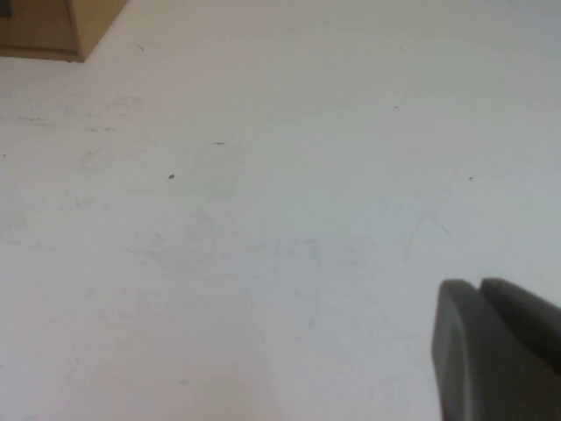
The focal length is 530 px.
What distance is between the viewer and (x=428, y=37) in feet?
1.65

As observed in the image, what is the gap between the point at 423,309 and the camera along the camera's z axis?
0.886ft

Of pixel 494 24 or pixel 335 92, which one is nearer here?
pixel 335 92

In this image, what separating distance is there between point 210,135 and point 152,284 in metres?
0.14

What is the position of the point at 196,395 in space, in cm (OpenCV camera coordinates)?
(-3.3, 7.8, 23.2)

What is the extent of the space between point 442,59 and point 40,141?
337 millimetres

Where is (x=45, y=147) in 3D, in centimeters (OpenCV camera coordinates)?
(-15.3, -4.6, 35.8)

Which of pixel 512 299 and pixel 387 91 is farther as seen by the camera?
pixel 387 91

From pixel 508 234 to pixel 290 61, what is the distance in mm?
241

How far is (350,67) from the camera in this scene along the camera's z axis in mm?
456

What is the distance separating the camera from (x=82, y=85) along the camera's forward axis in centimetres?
41.8

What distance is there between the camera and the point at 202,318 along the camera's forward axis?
0.26 metres

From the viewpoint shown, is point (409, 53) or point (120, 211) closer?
point (120, 211)

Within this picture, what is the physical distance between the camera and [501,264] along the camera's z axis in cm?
29.5

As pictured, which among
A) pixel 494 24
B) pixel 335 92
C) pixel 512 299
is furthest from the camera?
pixel 494 24

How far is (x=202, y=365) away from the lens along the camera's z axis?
0.796 feet

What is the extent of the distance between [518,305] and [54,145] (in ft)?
1.09

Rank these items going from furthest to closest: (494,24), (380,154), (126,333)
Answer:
1. (494,24)
2. (380,154)
3. (126,333)

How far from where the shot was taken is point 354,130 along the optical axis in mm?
386

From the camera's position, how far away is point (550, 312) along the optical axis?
0.10 m

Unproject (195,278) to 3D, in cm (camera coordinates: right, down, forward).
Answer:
(-4.1, 3.3, 28.0)

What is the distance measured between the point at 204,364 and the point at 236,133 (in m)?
0.18

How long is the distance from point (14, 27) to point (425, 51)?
35.0cm
